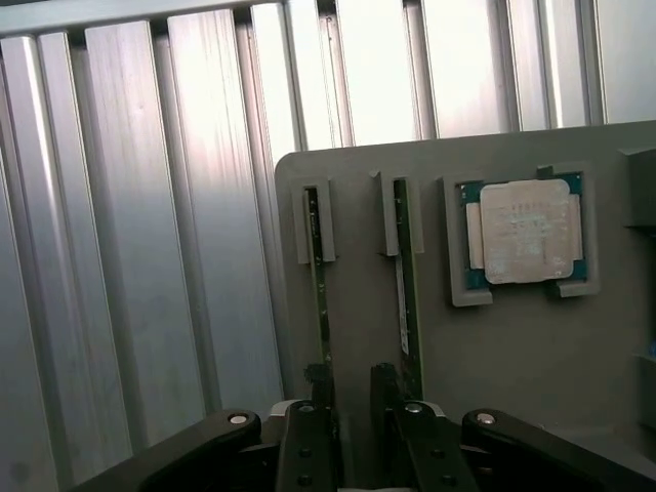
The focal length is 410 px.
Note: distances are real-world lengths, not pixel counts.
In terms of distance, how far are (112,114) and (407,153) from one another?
142mm

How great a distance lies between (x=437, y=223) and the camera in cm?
18.1

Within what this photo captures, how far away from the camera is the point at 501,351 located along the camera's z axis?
0.186 m

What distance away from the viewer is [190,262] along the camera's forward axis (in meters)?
0.196

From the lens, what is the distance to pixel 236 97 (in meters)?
0.193

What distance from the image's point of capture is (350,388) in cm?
18.6

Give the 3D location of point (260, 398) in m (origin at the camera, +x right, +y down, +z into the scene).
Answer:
(-0.032, 0.072, 0.197)

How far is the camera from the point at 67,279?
0.197m

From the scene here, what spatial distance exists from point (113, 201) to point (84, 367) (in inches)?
3.30

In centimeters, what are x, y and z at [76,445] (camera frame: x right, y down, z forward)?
(-12.6, 9.8, 20.0)

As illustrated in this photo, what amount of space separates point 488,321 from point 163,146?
0.175 meters

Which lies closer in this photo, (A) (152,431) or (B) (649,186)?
(B) (649,186)

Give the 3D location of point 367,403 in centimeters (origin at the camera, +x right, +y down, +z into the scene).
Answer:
(1.9, 7.0, 18.6)

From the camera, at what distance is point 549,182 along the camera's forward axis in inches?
6.64

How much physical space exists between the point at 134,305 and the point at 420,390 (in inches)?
5.50

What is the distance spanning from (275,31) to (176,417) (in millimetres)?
194

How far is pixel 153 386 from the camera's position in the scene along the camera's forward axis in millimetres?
198

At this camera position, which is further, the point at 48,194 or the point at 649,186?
the point at 48,194

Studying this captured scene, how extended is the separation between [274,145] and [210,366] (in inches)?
4.41

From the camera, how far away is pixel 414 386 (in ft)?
0.558

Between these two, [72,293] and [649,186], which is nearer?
[649,186]
